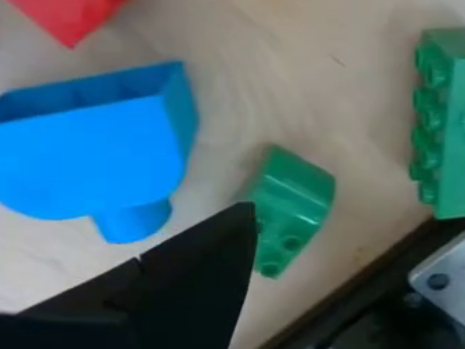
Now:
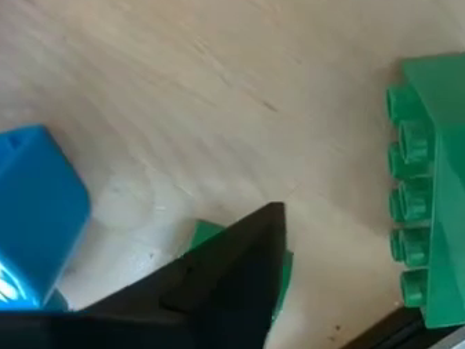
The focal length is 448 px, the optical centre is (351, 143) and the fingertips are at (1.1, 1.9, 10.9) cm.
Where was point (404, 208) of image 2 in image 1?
[426, 124]
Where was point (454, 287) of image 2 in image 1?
[458, 186]
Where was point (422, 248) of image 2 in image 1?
[437, 156]
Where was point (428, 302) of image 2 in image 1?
[439, 198]
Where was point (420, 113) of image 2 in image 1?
[438, 55]
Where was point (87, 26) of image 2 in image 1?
out of view
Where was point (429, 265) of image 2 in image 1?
[442, 168]
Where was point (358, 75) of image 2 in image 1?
[397, 39]
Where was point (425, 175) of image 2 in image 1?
[440, 101]
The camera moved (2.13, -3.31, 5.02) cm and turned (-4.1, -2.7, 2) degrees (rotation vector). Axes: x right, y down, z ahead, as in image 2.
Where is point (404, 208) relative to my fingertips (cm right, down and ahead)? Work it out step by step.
In image 1: (426, 124)
Lens distortion: small
Without the rotation = (426, 124) rotated by (4.1, 2.7, -2) degrees = (447, 88)
Disparity in y = 88 - 208 = -120 px
Pixels from centre = 88 - 143 = -55 px
Depth = (focal length × move down - pixels from centre × move ahead) / disparity = (448 × (-3.31) - (-55) × 5.02) / (-120) = (-1482.88 - (-276.1)) / (-120) = -1206.78 / (-120) = 10.1 cm
Right of the camera = (x - centre x) × depth / focal length = (404 - 351) × 10.1 / 448 = 1.2 cm
Down from the camera = (y - centre y) × depth / focal length = (208 - 143) × 10.1 / 448 = 1.5 cm
Offset = (right, down, depth) - fingertips = (1.2, 1.5, 10.1) - (1.1, 1.9, 10.9) = (0.1, -0.4, -0.8) cm
Between the fingers? yes
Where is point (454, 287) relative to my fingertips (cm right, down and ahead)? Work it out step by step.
In image 1: (458, 186)
Lens distortion: small
Without the rotation = (458, 186) rotated by (4.1, 2.7, -2) degrees = (481, 150)
Disparity in y = 150 - 287 = -137 px
Pixels from centre = 150 - 143 = 7 px
Depth = (focal length × move down - pixels from centre × move ahead) / disparity = (448 × (-3.31) - 7 × 5.02) / (-137) = (-1482.88 - 35.14) / (-137) = -1518.02 / (-137) = 11.1 cm
Right of the camera = (x - centre x) × depth / focal length = (454 - 351) × 11.1 / 448 = 2.6 cm
Down from the camera = (y - centre y) × depth / focal length = (287 - 143) × 11.1 / 448 = 3.6 cm
Offset = (right, down, depth) - fingertips = (2.6, 3.6, 11.1) - (1.1, 1.9, 10.9) = (1.5, 1.7, 0.2) cm
Between the fingers? maybe
